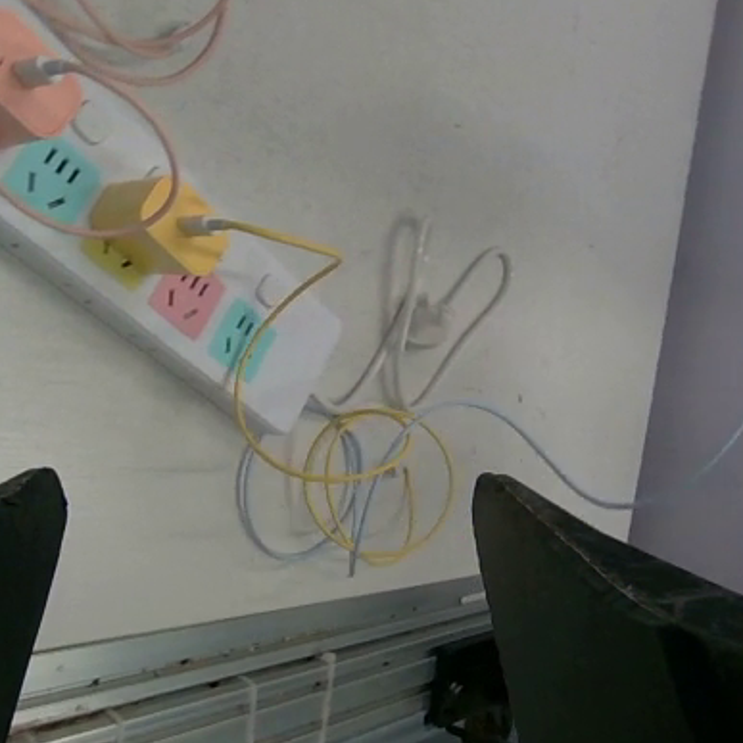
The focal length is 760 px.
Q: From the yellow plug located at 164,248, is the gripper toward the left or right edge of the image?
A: Right.
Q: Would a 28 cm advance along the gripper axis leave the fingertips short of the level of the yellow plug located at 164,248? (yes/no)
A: No.
